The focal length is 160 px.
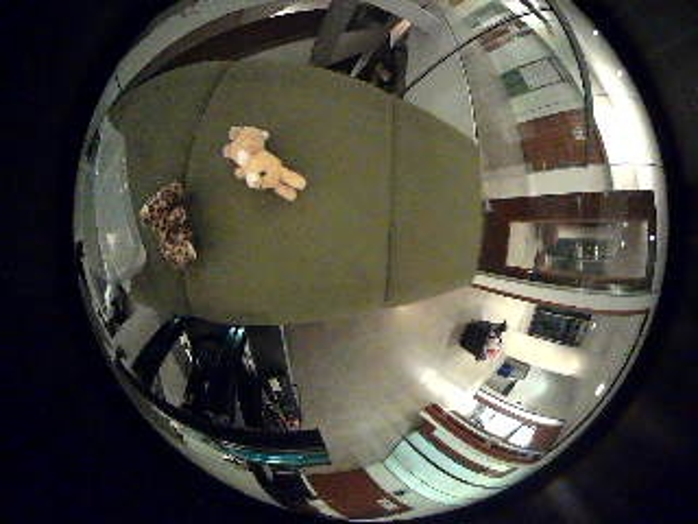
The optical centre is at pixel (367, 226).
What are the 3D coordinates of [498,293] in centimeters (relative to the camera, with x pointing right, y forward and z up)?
(119.9, 120.3, -65.5)

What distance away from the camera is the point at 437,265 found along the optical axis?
0.585m

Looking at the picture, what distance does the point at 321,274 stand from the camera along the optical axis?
0.390 metres

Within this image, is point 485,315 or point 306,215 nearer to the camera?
point 306,215

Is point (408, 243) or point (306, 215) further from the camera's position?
point (408, 243)

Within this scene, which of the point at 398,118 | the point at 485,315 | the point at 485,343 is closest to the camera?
the point at 398,118

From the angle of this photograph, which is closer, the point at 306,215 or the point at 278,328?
the point at 306,215

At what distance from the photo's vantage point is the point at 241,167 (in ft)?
0.901

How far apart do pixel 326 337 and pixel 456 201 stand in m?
1.056

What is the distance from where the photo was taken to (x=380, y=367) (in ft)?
3.423

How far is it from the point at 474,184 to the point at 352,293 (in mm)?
736

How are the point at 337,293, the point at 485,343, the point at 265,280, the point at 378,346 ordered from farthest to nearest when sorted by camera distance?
the point at 485,343 > the point at 378,346 > the point at 337,293 > the point at 265,280

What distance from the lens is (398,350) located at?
110.9 centimetres

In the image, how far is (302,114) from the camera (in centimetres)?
35.4

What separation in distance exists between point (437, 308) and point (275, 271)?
1.405 m

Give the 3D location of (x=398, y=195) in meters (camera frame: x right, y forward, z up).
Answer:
(0.085, 0.491, 0.086)

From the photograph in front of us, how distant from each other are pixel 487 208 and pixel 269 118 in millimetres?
1979

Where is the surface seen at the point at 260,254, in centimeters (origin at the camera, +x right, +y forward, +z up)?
(-24.8, 32.3, -6.9)

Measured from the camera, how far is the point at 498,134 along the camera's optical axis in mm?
1408

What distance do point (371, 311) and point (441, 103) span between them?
3.021 m

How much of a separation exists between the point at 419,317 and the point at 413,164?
1.208 meters

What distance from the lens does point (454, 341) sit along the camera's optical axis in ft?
4.790

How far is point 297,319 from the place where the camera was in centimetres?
36.1
